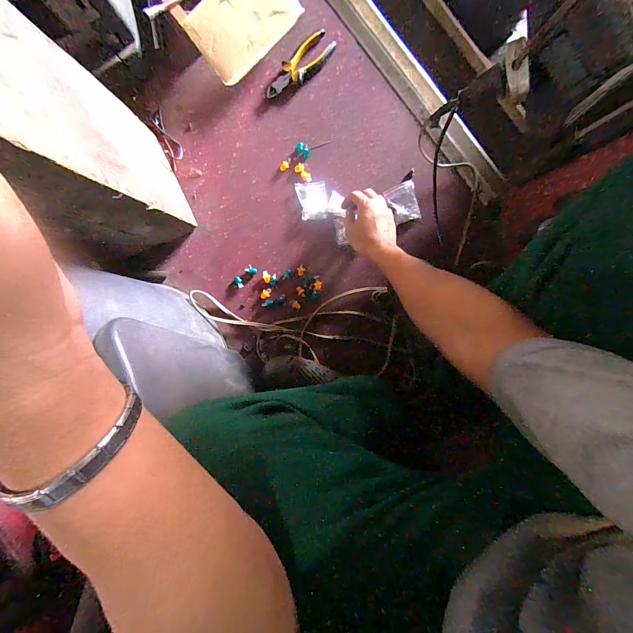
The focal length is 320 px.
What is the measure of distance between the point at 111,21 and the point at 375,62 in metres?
0.456

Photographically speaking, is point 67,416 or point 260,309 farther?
point 260,309

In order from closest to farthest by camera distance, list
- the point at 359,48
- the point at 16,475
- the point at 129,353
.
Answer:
the point at 16,475
the point at 129,353
the point at 359,48

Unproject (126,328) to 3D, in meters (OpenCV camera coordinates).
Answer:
(-0.234, 0.015, 0.398)

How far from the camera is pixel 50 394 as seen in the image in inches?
4.25

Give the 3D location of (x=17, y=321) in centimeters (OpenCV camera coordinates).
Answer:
(-8.9, 0.2, 9.7)

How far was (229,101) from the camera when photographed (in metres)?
0.637

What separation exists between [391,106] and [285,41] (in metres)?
0.238

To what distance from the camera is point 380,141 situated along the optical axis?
0.648 metres

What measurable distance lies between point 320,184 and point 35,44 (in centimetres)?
42.7

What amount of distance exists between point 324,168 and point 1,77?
1.585 ft

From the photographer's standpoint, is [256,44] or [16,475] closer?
[16,475]

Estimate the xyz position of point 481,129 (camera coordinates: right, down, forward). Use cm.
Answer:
(32.2, -36.5, 63.0)

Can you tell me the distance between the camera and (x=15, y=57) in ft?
0.986

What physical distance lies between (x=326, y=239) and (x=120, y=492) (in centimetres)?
57.6

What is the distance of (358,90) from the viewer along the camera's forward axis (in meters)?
0.639

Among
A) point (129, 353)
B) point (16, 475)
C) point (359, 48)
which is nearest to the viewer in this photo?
point (16, 475)

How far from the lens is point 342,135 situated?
2.135 feet

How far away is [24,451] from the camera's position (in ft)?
0.358

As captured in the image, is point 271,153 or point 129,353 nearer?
point 129,353

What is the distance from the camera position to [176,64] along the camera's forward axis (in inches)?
24.29

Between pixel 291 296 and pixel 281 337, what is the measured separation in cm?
8.9

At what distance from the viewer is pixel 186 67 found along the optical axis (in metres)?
0.621
